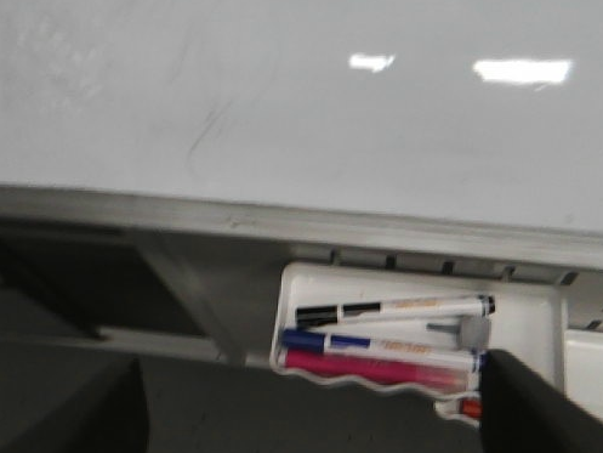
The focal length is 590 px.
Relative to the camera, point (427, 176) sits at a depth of 11 inches.
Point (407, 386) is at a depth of 16 inches.
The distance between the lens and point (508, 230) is 11 inches.
